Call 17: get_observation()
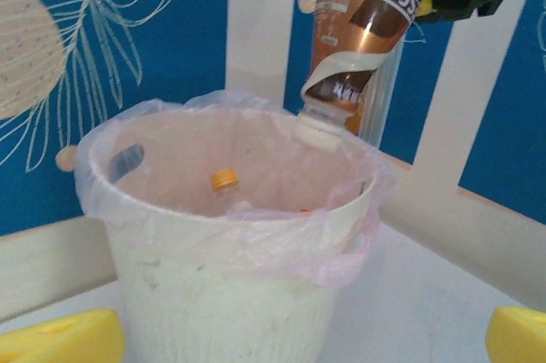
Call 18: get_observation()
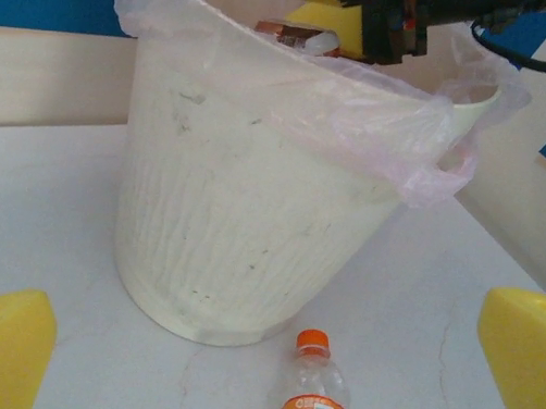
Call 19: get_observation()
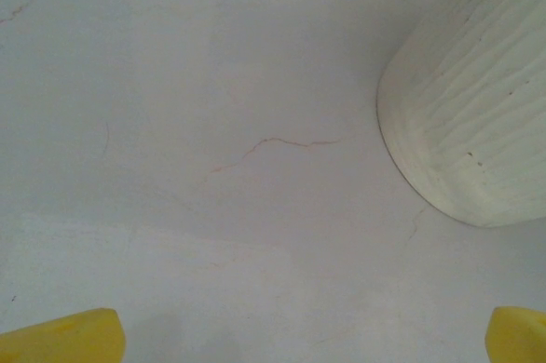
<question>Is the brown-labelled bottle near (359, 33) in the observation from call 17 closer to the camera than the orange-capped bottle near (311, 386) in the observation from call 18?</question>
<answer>yep</answer>
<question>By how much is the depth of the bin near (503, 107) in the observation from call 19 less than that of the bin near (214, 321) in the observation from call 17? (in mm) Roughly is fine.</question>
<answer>38 mm</answer>
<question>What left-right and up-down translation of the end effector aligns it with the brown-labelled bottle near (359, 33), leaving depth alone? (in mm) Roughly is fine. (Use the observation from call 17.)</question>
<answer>31 mm right, 63 mm up</answer>
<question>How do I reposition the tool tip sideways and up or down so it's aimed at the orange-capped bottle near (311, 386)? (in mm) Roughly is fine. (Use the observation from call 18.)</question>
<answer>39 mm right, 245 mm down</answer>
